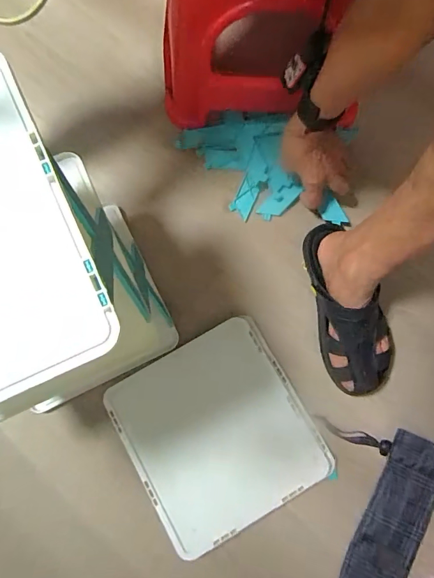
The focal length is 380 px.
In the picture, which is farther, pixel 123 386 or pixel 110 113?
pixel 110 113

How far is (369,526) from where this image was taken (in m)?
0.516

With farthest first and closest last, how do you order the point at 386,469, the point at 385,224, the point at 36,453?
the point at 36,453 → the point at 386,469 → the point at 385,224

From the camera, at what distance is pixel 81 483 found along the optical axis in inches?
24.55

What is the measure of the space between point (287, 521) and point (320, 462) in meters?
0.089

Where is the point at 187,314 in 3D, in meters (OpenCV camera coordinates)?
(-0.045, 0.039, 0.583)

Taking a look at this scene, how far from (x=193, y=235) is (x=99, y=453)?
402mm

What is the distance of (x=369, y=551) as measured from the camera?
0.507 meters

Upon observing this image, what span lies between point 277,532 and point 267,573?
0.162 ft

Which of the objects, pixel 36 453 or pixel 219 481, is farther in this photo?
pixel 36 453

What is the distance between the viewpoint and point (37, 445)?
621 millimetres

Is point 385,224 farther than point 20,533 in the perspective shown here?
No

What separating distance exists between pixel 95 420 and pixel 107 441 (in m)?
0.041

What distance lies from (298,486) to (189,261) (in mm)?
361

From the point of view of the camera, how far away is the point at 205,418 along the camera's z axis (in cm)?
55.8

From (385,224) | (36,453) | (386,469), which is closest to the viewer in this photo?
(385,224)

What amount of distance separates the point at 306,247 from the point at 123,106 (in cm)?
39.5

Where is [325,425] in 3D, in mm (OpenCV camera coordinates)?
(159, 201, 559)

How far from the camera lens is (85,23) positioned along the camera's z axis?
0.682 metres

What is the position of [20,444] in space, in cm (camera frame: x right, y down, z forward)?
(-31.6, 25.1, 61.3)

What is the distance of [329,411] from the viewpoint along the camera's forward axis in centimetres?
56.6

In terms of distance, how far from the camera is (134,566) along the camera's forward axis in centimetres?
58.3

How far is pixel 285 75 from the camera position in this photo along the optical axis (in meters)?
0.464
